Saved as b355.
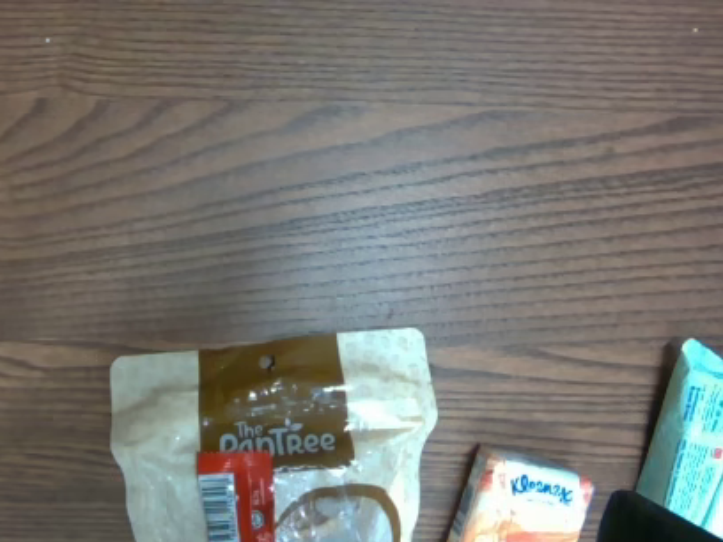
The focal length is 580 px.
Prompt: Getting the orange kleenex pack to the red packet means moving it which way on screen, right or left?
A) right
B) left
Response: B) left

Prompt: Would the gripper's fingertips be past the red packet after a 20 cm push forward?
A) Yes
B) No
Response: A) Yes

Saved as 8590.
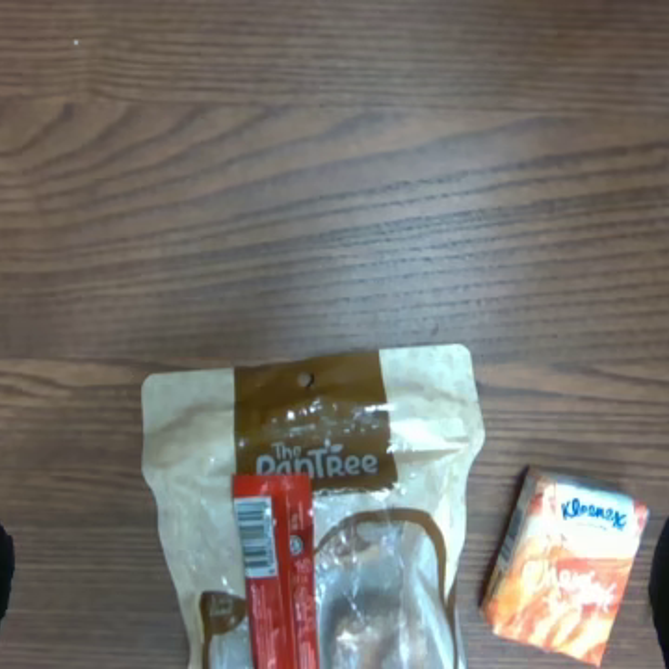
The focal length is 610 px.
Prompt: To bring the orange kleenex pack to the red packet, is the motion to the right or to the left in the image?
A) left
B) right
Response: A) left

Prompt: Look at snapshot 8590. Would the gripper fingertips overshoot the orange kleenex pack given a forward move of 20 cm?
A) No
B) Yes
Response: B) Yes

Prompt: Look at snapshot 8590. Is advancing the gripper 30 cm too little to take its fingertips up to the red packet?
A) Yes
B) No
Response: B) No

